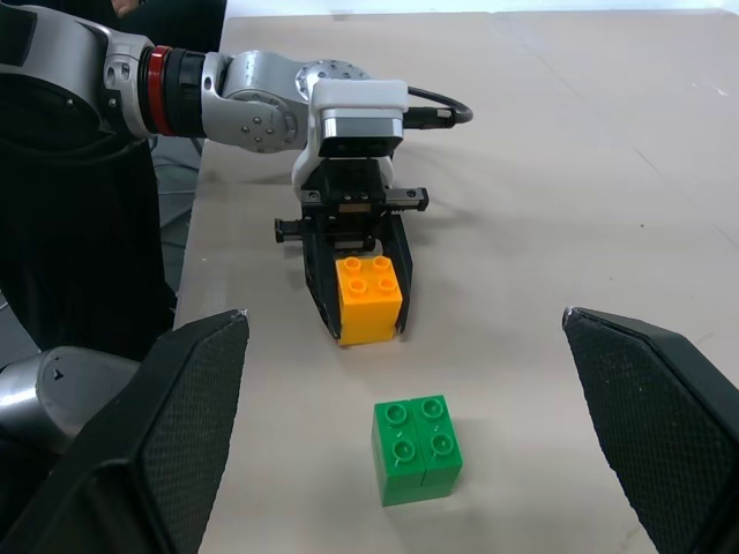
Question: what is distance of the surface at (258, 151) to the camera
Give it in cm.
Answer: 31.7

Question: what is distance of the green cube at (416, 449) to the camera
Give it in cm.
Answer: 18.1

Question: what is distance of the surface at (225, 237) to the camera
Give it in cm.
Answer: 31.3

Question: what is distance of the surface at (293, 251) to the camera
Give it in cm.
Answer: 30.5

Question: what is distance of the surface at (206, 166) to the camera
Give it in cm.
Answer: 36.9

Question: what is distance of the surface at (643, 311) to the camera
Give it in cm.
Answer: 27.2

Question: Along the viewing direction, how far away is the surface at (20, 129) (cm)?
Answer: 29.1

